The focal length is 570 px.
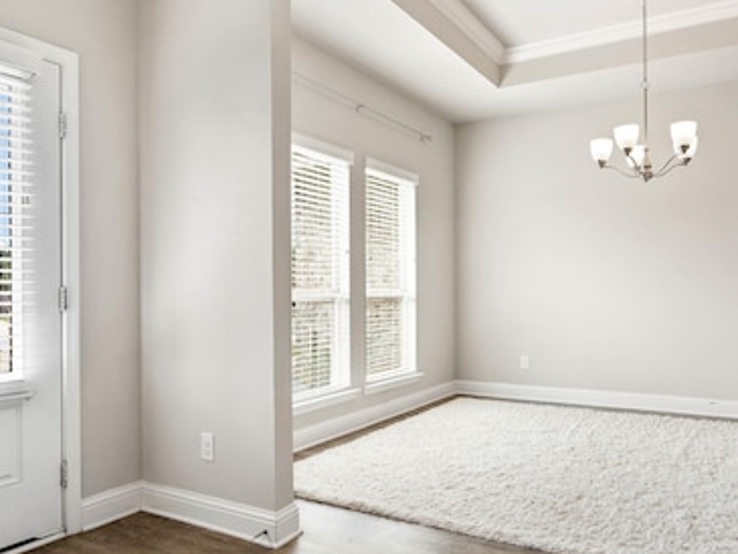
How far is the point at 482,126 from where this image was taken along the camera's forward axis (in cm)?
593

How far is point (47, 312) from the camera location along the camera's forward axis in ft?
8.65

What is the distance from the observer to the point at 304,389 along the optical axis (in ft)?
13.7

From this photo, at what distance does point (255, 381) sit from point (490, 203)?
3913mm

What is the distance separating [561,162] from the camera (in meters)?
5.44

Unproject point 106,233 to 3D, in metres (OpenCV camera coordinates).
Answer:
(-1.28, -0.21, 2.88)

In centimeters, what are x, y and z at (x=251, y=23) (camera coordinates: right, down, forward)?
(-52, -115, 268)

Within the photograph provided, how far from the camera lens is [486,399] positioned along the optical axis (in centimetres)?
560

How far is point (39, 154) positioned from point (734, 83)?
201 inches

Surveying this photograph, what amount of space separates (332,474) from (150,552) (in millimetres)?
1168

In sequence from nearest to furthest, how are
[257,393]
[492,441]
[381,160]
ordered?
1. [257,393]
2. [492,441]
3. [381,160]

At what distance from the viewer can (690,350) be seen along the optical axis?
4807mm

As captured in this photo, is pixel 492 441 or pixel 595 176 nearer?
pixel 492 441

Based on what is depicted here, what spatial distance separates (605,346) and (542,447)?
1786 mm

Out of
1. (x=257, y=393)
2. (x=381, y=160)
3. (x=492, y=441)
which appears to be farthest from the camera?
(x=381, y=160)

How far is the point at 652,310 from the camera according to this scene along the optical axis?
499cm

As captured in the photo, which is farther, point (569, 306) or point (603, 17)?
point (569, 306)

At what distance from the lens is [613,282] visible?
5.18m

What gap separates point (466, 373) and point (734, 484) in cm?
312

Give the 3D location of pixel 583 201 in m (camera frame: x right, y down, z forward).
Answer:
(2.05, -0.71, 5.33)

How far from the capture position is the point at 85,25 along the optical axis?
2.84 meters

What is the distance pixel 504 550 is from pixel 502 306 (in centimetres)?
358

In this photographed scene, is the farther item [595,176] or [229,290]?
[595,176]
